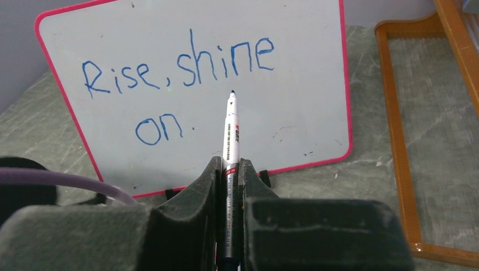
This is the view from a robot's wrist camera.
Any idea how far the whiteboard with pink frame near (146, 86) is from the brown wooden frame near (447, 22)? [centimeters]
They're about 44.6 centimetres apart.
